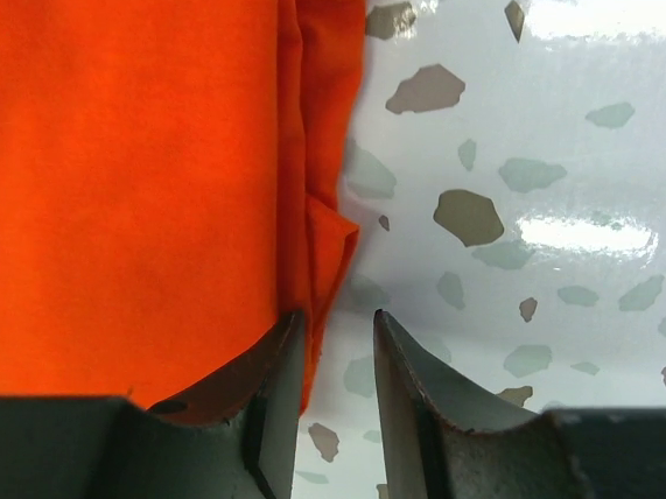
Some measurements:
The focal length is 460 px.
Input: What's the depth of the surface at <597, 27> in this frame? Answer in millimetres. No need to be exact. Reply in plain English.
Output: Around 110 mm.
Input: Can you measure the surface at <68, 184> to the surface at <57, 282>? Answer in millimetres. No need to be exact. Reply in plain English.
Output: Somewhere around 30 mm.
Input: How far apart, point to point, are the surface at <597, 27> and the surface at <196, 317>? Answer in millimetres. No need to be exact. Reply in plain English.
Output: approx 128 mm
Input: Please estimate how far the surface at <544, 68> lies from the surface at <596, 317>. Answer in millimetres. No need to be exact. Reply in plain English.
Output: About 75 mm, straight-line.
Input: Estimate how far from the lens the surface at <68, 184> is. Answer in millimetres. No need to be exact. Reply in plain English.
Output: The depth is 124 mm.
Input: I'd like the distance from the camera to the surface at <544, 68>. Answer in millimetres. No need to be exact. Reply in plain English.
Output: It's about 116 mm away.
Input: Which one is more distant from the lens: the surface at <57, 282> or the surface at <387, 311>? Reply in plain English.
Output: It's the surface at <387, 311>.
